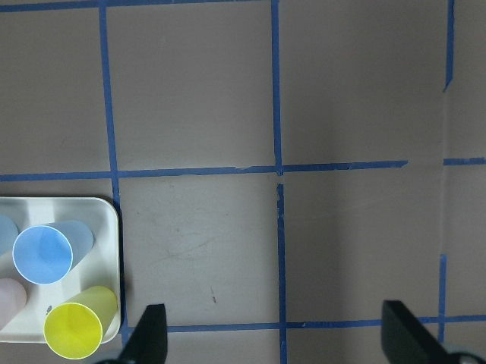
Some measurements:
[request] How far to the left or right of where the gripper is pointing is the IKEA cup at 49,249?
[reply] Left: 28.5 cm.
[request] how far is the IKEA cup at 49,249 in front of gripper along the direction its pointing
[reply] Roughly 31.8 cm.
